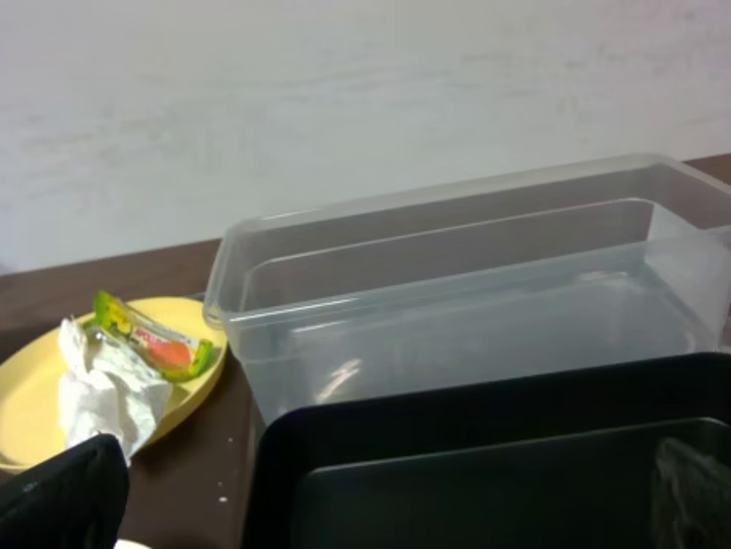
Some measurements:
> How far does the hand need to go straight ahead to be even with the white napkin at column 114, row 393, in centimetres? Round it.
22 cm.
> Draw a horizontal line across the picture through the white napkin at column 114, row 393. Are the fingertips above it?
No.
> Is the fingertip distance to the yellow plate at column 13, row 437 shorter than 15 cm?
No.
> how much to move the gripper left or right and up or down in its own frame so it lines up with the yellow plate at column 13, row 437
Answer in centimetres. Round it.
Left: 25 cm, then down: 17 cm.
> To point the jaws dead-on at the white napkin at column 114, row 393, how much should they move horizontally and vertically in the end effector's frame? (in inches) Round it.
Left: 7 in, then down: 5 in.
